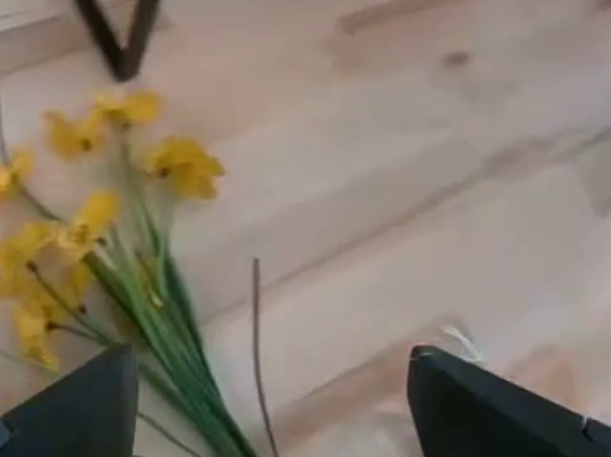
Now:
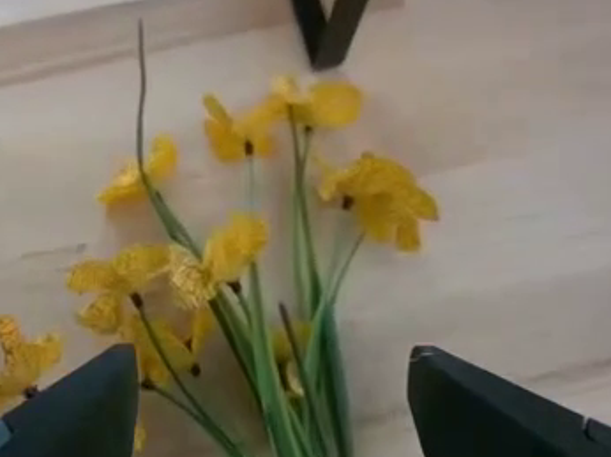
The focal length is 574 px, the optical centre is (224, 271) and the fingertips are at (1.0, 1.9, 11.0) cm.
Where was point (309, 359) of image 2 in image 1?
[162, 283]
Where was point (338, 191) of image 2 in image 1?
[157, 166]
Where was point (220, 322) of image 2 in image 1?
[93, 270]
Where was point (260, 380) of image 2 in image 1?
[132, 303]
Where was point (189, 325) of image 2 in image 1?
[72, 276]
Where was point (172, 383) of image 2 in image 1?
[71, 320]
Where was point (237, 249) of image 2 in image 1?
[100, 215]
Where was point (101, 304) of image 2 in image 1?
[5, 275]
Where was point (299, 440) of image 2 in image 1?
[169, 341]
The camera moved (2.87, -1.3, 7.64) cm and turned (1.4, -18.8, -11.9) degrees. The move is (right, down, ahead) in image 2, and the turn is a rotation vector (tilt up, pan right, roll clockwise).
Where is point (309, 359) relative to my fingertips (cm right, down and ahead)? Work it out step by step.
Same point in image 1: (162, 283)
Lens distortion: small
Corrected for the turn = (162, 283) rotated by (-1.4, 18.8, 11.9) degrees = (349, 304)
Disparity in y = 304 − 359 = -55 px
Pixels from centre = 304 − 271 = 33 px
Depth = (focal length × move down − pixels from centre × move ahead) / disparity = (574 × (-1.3) − 33 × 7.64) / (-55) = (-746.2 − 252.12) / (-55) = -998.32 / (-55) = 18.2 cm
Right of the camera = (x − centre x) × depth / focal length = (309 − 224) × 18.2 / 574 = 2.7 cm
Down from the camera = (y − centre y) × depth / focal length = (359 − 271) × 18.2 / 574 = 2.8 cm
From the fingertips = (right, down, depth) − fingertips = (2.7, 2.8, 18.2) − (1.0, 1.9, 11.0) = (1.7, 0.9, 7.2) cm
Would closing now pinch that exact spot? no
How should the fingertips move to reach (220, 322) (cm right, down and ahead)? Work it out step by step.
Same point in image 1: (93, 270)
Lens distortion: small
Corrected for the turn = (93, 270) rotated by (-1.4, 18.8, 11.9) degrees = (284, 277)
Disparity in x = 284 − 220 = 64 px
Pixels from centre = 284 − 224 = 60 px
Depth = (focal length × move right − pixels from centre × move ahead) / disparity = (574 × 2.87 − 60 × 7.64) / 64 = (1647.38 − 458.4) / 64 = 1188.98 / 64 = 18.6 cm
Right of the camera = (x − centre x) × depth / focal length = (220 − 224) × 18.6 / 574 = -0.1 cm
Down from the camera = (y − centre y) × depth / focal length = (322 − 271) × 18.6 / 574 = 1.7 cm
From the fingertips = (right, down, depth) − fingertips = (-0.1, 1.7, 18.6) − (1.0, 1.9, 11.0) = (-1.1, -0.2, 7.6) cm
Would closing now pinch that exact spot? no
